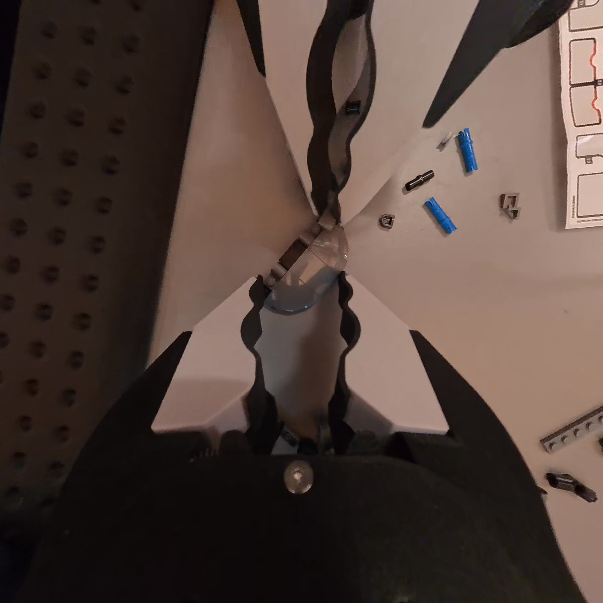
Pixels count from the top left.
The surface at (218, 357) or the surface at (143, 125): which one is farther away from the camera? Answer: The surface at (143, 125).
depth of the surface at (302, 247)
Measure in cm. Answer: About 14.5cm.
please estimate depth for the surface at (520, 204)
Measure in cm. Answer: About 15.1cm.
I want to know how far the surface at (24, 314) is from the camera. Measure in cm. Answer: About 14.3cm.
how far is it the surface at (218, 357) to the surface at (24, 314)
Measure in cm. Answer: About 14.4cm.
Range to the surface at (29, 356), in cm? Answer: About 14.3cm.
What's the camera depth reading for the surface at (540, 434), in cm? Answer: About 15.4cm.
How far does the surface at (520, 204) sit from the surface at (302, 247), in cm? Answer: About 13.3cm.
